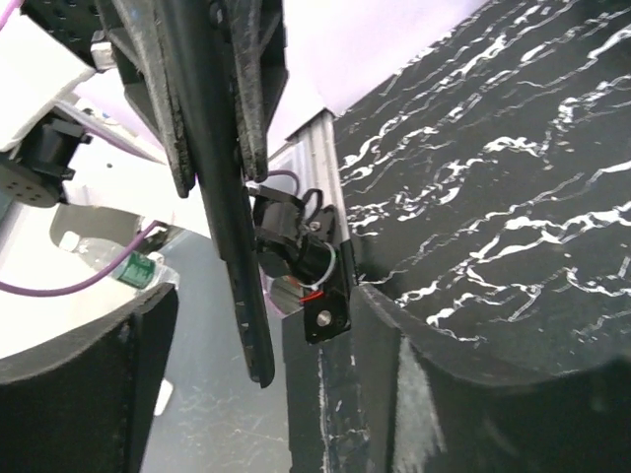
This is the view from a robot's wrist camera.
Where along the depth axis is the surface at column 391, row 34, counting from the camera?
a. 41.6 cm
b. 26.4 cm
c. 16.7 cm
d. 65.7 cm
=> d
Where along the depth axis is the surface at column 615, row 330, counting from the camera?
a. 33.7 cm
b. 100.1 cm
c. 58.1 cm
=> a
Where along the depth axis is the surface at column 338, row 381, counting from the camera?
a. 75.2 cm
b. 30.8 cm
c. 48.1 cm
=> c
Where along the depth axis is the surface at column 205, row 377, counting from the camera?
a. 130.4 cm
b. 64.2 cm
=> b
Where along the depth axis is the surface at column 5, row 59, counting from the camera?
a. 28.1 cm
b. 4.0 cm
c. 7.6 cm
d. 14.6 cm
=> a
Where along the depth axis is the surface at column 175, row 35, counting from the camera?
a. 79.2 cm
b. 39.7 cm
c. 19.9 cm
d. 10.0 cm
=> d
